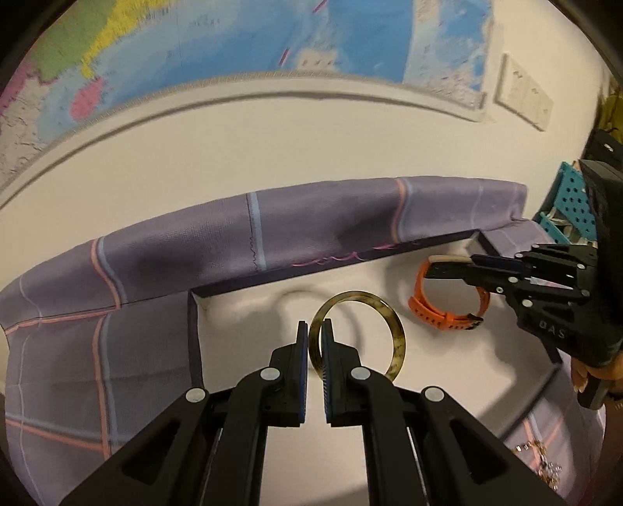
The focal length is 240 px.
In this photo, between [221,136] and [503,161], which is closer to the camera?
[221,136]

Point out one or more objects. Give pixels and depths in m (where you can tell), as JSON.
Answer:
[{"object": "tortoiseshell bangle", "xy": [395, 332]}, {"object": "teal perforated basket", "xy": [572, 202]}, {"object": "white tray", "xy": [241, 343], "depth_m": 0.163}]

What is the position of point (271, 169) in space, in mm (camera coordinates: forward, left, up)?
(205, 37, 92)

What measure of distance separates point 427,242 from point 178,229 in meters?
0.231

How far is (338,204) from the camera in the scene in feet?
0.767

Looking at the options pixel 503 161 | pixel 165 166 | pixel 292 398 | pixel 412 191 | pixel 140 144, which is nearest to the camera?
pixel 292 398

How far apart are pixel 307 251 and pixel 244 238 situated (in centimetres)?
6.9

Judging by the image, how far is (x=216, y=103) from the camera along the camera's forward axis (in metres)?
0.142

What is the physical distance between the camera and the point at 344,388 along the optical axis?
0.070m

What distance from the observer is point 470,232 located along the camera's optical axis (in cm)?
22.6

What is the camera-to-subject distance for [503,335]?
175mm

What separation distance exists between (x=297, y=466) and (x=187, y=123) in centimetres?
25.8

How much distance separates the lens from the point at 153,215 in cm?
18.8

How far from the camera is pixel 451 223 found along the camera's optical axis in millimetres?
306

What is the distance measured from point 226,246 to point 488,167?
0.416 m

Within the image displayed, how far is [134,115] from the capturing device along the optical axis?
4.60 inches

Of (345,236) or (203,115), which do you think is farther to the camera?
(345,236)

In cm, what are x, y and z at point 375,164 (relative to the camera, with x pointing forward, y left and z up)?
(23.7, -6.9, 11.4)
